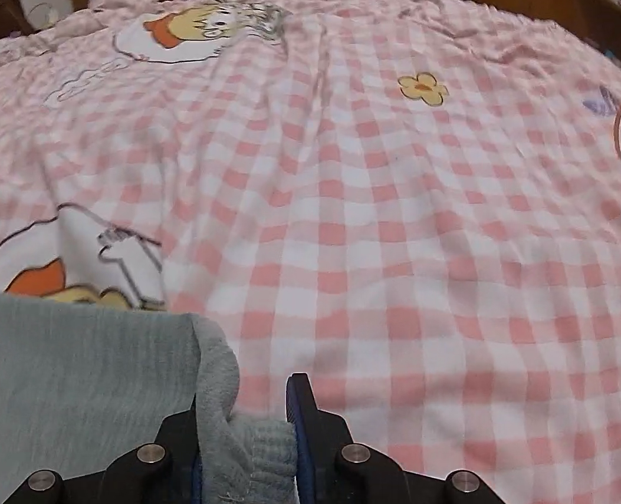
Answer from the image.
is the point at (101,398) more distant from the lens than the point at (169,16) -> no
From the camera, how far is the point at (327,28)? (in centimeters) -> ~38.1 cm
which one closer to camera, the point at (297,457) or the point at (264,315)? -> the point at (297,457)
